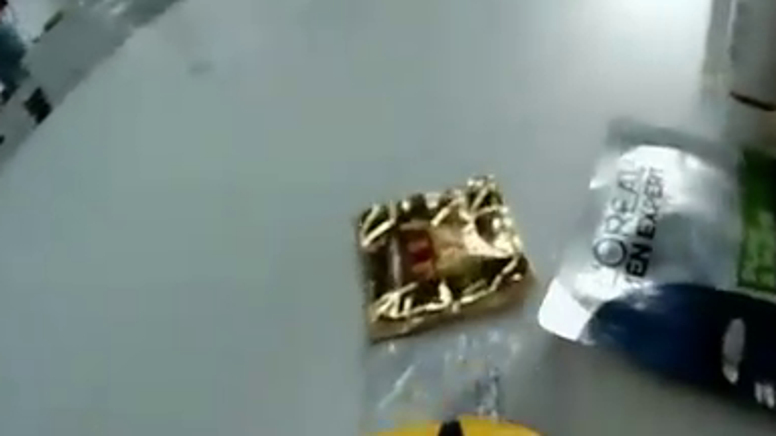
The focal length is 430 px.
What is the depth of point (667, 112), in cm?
18.5
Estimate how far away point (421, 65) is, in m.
0.26
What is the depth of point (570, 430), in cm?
11.5
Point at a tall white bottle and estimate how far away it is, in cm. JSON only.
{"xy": [760, 25], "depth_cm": 10.9}
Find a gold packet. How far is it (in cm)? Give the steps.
Pixel: (441, 255)
Edge pixels: (364, 276), (518, 234)
Apparent size = √((518 − 364)² + (276 − 234)²) = 160 px
Actual size ≈ 6.2 cm
Depth = focal length × actual size / apparent size = 430 × 6.2 / 160 = 16.7 cm
